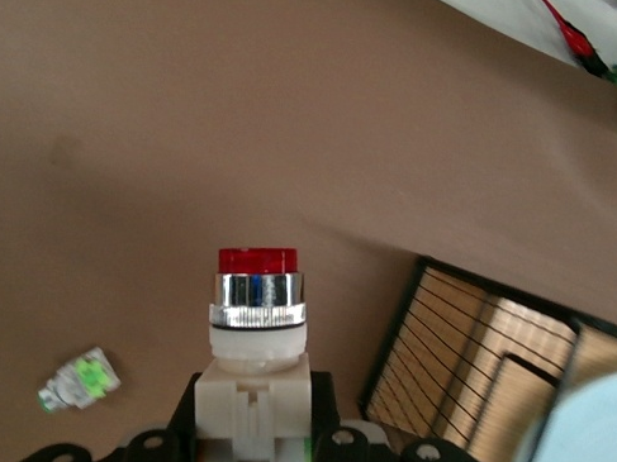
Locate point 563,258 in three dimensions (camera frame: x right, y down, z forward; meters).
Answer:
(0.246, 0.027, 0.482)

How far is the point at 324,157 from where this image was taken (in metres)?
0.457

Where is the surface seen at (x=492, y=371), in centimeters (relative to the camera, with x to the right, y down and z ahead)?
(11.6, 8.9, 31.6)

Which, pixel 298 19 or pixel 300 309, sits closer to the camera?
pixel 300 309

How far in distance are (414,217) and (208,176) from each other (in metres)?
0.197

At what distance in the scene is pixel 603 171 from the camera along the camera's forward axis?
478mm

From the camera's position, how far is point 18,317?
0.444 meters

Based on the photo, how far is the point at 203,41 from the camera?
1.443 ft

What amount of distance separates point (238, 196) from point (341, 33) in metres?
0.179

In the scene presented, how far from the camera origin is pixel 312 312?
1.531 ft

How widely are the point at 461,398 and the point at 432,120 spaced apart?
0.837ft

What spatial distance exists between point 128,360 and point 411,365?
0.852 feet

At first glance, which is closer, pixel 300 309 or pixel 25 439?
pixel 300 309

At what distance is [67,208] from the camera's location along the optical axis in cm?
44.1

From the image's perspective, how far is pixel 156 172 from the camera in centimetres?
44.5

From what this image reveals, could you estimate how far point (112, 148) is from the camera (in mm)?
440

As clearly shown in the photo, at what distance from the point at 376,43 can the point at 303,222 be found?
18.0cm

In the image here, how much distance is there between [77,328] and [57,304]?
0.029 metres

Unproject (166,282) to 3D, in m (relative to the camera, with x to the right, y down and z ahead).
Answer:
(-0.132, 0.048, 0.453)

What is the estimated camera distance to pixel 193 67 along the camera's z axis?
17.36 inches

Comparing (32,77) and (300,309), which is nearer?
(300,309)
